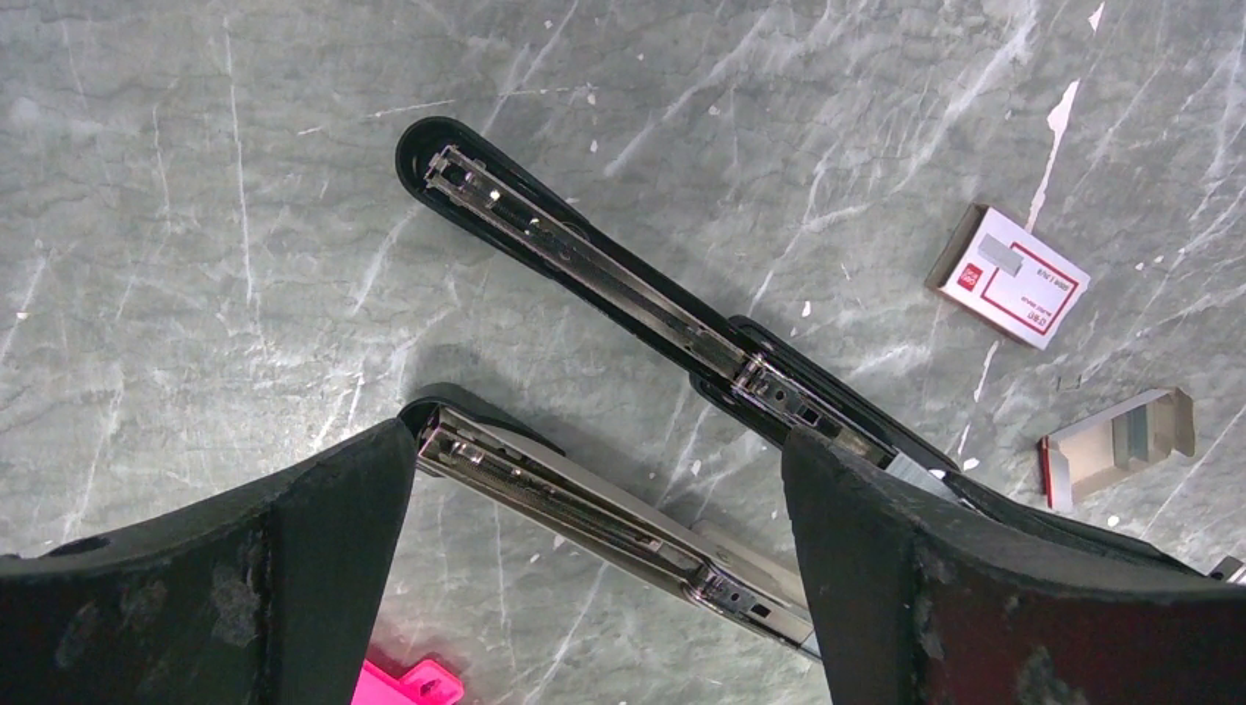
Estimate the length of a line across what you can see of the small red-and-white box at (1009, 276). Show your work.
Physical span ≈ 3.8 cm
Edges: (983, 316), (1035, 239)
Span in the image = √((1035 - 983)² + (316 - 239)²) = 93 px
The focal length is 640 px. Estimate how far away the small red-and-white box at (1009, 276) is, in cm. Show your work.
Distance = focal length · physical span / span in the image = 640 · 3.8 / 93 = 26.2 cm
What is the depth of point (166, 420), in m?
0.22
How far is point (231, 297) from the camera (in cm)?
21.6
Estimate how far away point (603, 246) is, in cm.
21.6
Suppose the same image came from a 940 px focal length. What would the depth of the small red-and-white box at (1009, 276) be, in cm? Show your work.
Distance = focal length · physical span / span in the image = 940 · 3.8 / 93 = 38.4 cm
